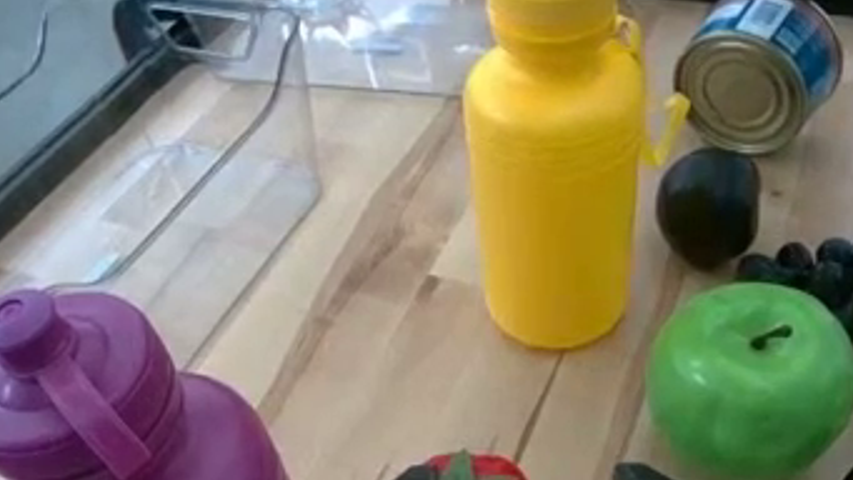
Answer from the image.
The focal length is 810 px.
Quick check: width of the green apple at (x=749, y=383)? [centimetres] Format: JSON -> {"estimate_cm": 8.1}
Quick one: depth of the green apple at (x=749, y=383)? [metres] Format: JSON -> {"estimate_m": 0.298}
